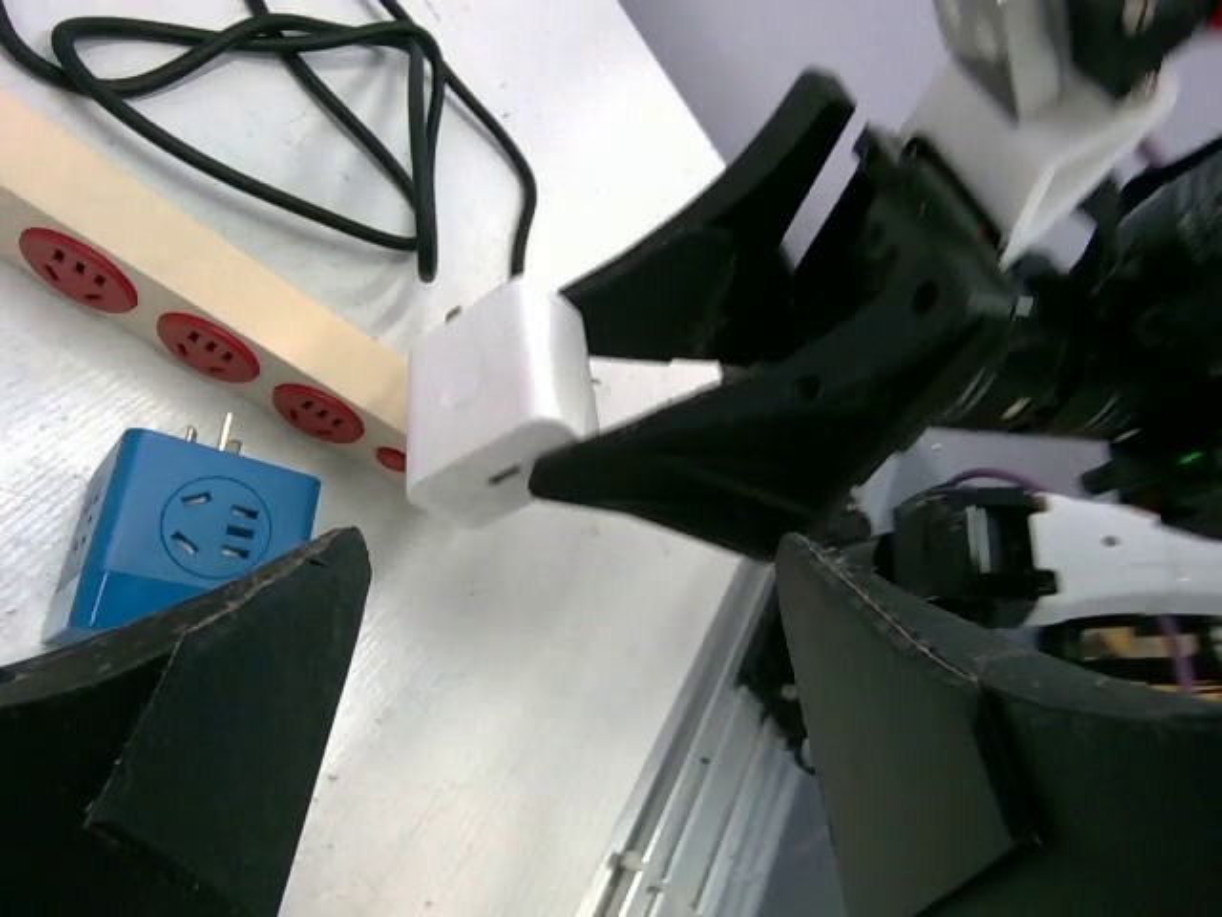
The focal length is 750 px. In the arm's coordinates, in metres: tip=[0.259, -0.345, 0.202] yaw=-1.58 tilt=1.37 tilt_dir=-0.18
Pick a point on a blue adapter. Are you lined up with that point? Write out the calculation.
Blue adapter: pixel (180, 514)
Going straight down, the gripper lands at: (260, 663)
Gap right in the picture ≈ -0.049 m
Gap up in the picture ≈ 0.029 m
Picture right, in the arm's axes = (cos(yaw), sin(yaw)) = (cos(-1.58), sin(-1.58)) = (-0.009, -1.000)
Picture up, in the arm's axes = (-sin(yaw), cos(yaw)) = (1.000, -0.009)
Move = gap right * picture right + gap up * picture up = -0.049 * (-0.009, -1.000) + 0.029 * (1.000, -0.009) = (0.029, 0.049) m
Target = tip + move = (0.259, -0.345) + (0.029, 0.049) = (0.288, -0.296) m
Distance to move = sqrt(0.029^2 + 0.049^2) = 0.057 m
Lined up (within 0.02 m)? 0.057 >= 0.02, so no
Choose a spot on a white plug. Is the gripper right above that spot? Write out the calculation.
White plug: pixel (499, 381)
Going straight down, the gripper lands at: (260, 663)
Gap right in the picture ≈ 0.006 m
Gap up in the picture ≈ 0.059 m
Picture right, in the arm's axes = (cos(yaw), sin(yaw)) = (cos(-1.58), sin(-1.58)) = (-0.009, -1.000)
Picture up, in the arm's axes = (-sin(yaw), cos(yaw)) = (1.000, -0.009)
Move = gap right * picture right + gap up * picture up = 0.006 * (-0.009, -1.000) + 0.059 * (1.000, -0.009) = (0.059, -0.007) m
Target = tip + move = (0.259, -0.345) + (0.059, -0.007) = (0.318, -0.352) m
Distance to move = sqrt(0.059^2 + (-0.007)^2) = 0.059 m
Lined up (within 0.02 m)? 0.059 >= 0.02, so no
